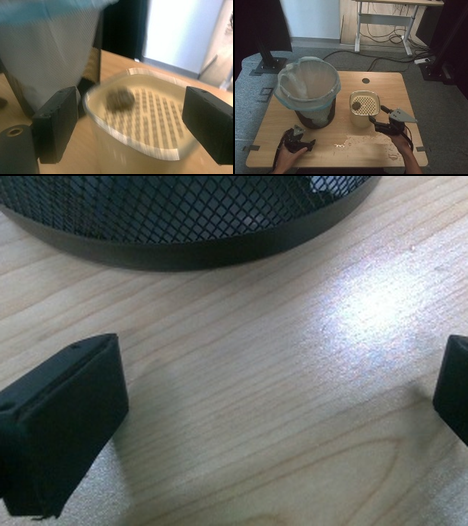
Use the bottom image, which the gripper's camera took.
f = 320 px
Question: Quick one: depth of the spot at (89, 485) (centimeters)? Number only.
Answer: 9.0

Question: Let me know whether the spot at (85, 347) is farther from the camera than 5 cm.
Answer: Yes

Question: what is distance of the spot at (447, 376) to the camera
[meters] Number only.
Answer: 0.074

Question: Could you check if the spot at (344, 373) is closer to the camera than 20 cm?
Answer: Yes

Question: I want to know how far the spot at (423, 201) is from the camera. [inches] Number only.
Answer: 4.7

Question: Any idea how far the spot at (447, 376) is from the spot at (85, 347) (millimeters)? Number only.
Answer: 88

